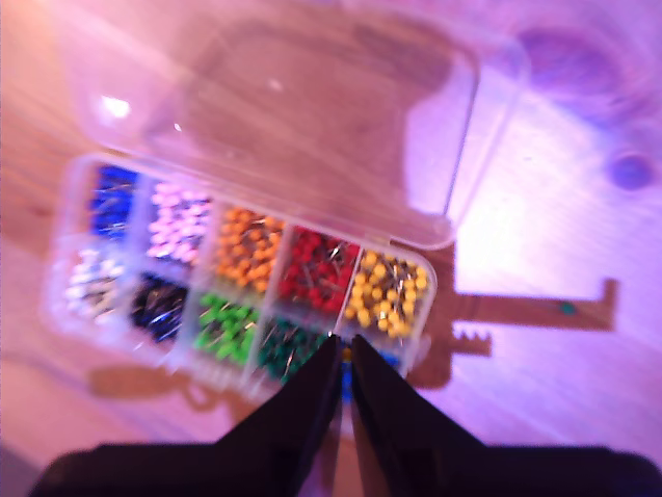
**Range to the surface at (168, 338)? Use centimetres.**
The surface at (168, 338) sits about 17.3 centimetres away.

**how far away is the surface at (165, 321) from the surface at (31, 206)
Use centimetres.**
Just about 7.2 centimetres.

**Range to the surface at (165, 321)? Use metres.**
0.172 metres from the camera.

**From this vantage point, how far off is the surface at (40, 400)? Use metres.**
0.199 metres, roughly.

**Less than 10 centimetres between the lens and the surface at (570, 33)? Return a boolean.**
false

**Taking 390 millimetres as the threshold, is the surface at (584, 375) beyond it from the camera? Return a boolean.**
false

